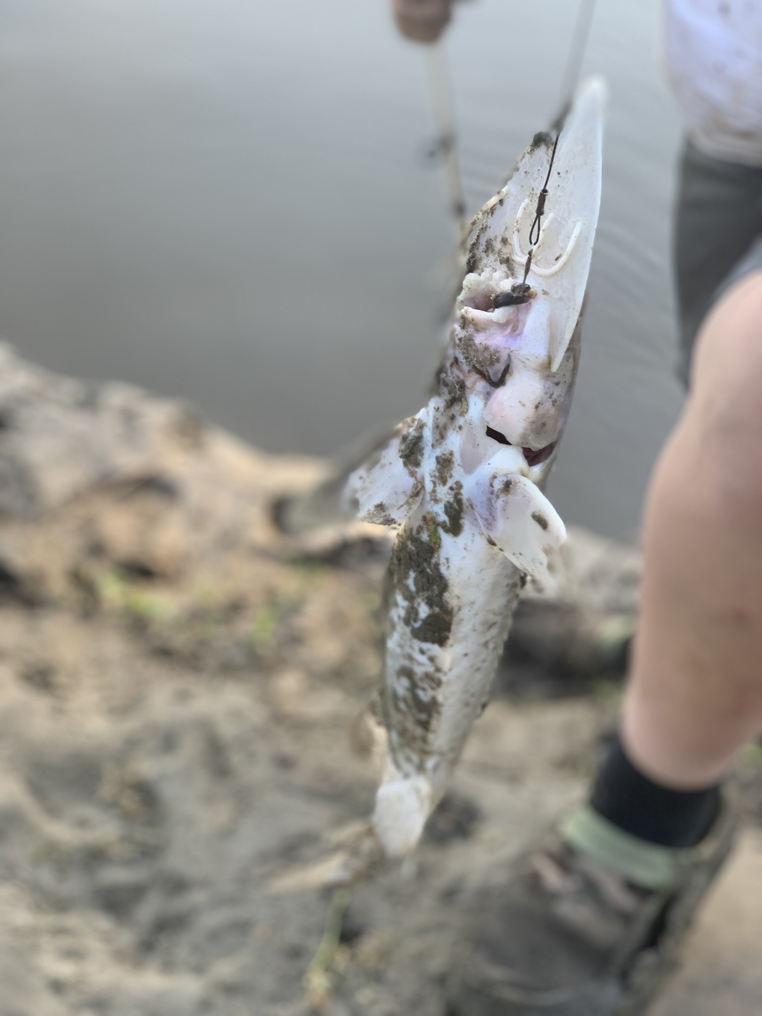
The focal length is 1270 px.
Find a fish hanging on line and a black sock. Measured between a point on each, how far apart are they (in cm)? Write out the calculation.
Fish hanging on line: pixel (478, 475), depth ≈ 64.9 cm
Black sock: pixel (651, 803), depth ≈ 108.9 cm
Difference in the image plane ≈ 32.7 cm
Depth difference = 108.9 - 64.9 = 44.0 cm
Total distance = sqrt(difference in the image plane^2 + depth difference^2) = sqrt(32.7^2 + 44.0^2) = 54.8 cm
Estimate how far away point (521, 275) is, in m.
0.618
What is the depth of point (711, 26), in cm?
91.2
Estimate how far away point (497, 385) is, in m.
0.640
